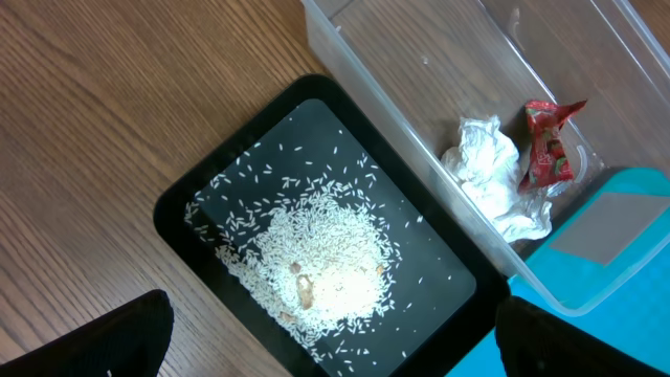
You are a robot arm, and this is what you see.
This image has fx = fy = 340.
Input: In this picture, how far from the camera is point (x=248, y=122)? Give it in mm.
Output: It's roughly 304 mm from the lens.
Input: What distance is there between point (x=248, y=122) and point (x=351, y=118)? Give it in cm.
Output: It's about 9.3 cm.
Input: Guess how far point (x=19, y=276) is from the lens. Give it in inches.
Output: It's roughly 11.3 in from the lens.
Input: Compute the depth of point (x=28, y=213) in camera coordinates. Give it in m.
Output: About 0.289 m from the camera.
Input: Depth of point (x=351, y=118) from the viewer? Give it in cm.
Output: Point (x=351, y=118) sits about 31.3 cm away.
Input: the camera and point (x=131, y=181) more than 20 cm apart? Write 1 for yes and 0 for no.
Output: 1
